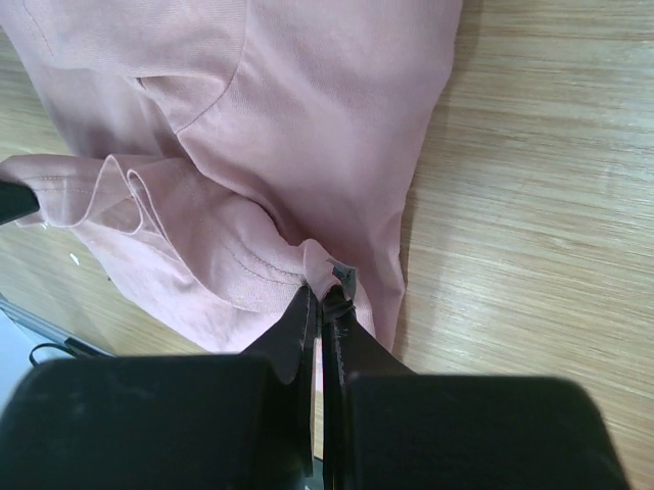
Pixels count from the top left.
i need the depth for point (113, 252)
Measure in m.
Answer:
0.238 m
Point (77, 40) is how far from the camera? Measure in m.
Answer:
0.163 m
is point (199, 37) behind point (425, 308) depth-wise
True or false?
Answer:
False
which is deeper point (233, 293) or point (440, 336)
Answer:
Point (440, 336)
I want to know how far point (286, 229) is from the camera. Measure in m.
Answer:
0.192 m
